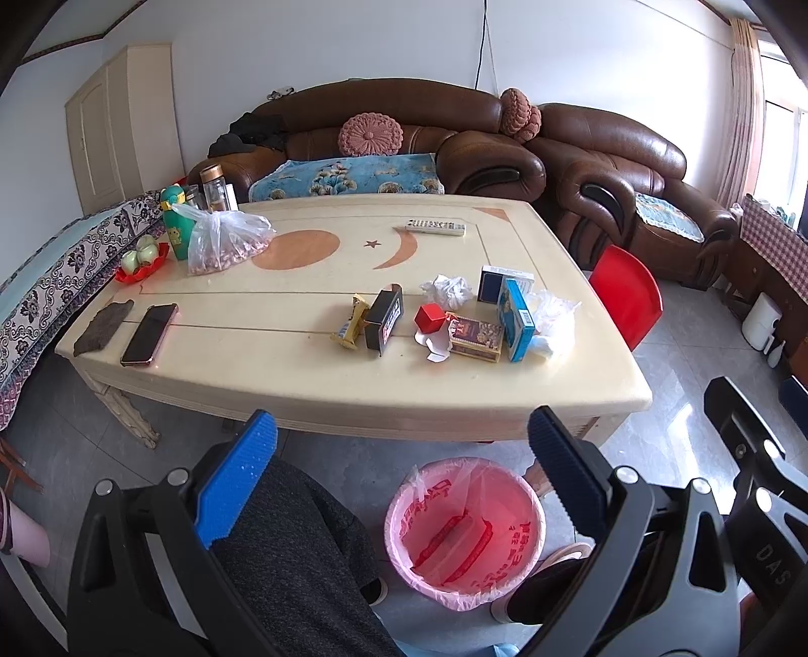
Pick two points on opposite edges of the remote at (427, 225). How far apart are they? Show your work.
Actual size ≈ 14.3 cm
Endpoints: (406, 224), (466, 229)
Size in pixels = √((466 - 406)² + (229 - 224)²) = 60 px
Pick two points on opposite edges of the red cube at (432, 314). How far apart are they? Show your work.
Actual size ≈ 4.4 cm
Endpoints: (418, 329), (440, 307)
Size in pixels = √((440 - 418)² + (329 - 307)²) = 31 px
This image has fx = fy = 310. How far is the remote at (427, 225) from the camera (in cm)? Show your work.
Depth = focal length · actual size / size in pixels = 310 · 14.3 / 60 = 73.9 cm
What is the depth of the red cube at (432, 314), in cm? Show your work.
Depth = focal length · actual size / size in pixels = 310 · 4.4 / 31 = 44.0 cm
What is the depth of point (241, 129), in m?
1.466
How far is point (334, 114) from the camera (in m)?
1.580
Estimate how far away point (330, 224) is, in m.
0.775
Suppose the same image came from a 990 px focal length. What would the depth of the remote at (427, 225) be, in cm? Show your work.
Depth = focal length · actual size / size in pixels = 990 · 14.3 / 60 = 235.9 cm
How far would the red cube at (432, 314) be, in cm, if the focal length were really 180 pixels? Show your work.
Depth = focal length · actual size / size in pixels = 180 · 4.4 / 31 = 25.5 cm
